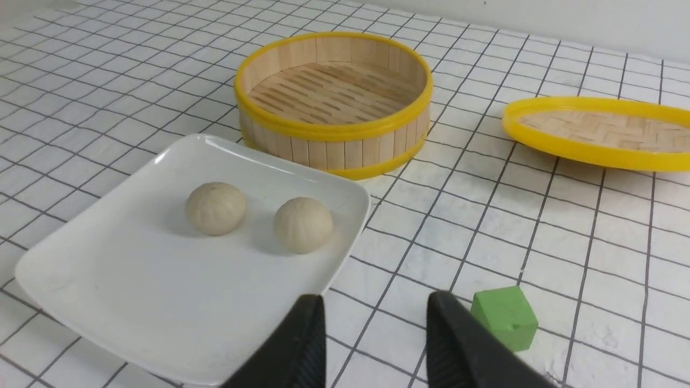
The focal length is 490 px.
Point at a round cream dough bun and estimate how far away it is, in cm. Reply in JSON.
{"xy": [216, 201], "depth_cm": 42.9}
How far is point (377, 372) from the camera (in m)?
0.352
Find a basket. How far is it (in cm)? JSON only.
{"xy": [334, 88], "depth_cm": 60.8}
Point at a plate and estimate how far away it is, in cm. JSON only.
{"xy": [178, 297], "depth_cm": 39.9}
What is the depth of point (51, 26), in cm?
82.9
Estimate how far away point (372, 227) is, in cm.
46.3
